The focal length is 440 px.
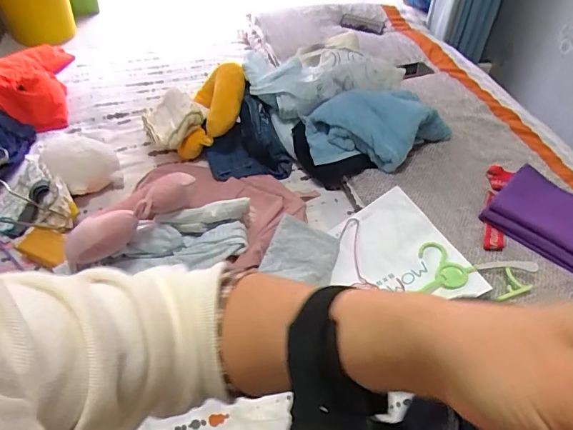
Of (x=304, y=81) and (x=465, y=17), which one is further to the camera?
(x=465, y=17)

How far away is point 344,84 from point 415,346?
124.9 cm

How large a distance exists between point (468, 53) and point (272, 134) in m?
1.67

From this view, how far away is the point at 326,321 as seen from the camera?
0.24 metres

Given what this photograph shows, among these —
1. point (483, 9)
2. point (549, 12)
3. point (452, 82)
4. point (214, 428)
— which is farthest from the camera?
point (483, 9)

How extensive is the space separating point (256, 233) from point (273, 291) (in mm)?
748

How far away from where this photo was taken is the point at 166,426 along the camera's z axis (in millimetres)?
738

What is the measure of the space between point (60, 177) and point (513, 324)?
3.556 feet

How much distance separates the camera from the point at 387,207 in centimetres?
104.3

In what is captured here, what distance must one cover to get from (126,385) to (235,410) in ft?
1.86

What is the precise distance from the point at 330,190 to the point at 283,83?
316 millimetres

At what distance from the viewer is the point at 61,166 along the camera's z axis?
1.06 m

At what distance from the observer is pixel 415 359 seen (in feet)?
0.65

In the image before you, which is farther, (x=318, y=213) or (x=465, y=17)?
(x=465, y=17)

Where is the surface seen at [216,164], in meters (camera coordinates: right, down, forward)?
(-0.194, -0.139, 1.222)

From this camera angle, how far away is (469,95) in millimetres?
1476

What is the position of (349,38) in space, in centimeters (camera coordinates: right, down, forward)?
(22.8, -63.8, 160.0)

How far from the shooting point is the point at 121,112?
1.40m

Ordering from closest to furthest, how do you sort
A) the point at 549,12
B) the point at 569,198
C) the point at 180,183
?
the point at 180,183 → the point at 569,198 → the point at 549,12

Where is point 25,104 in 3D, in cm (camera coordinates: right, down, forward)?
(-77.9, -32.9, 132.2)

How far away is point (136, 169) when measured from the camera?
1226 millimetres

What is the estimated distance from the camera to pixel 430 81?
1.62 metres

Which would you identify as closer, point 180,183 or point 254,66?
point 180,183
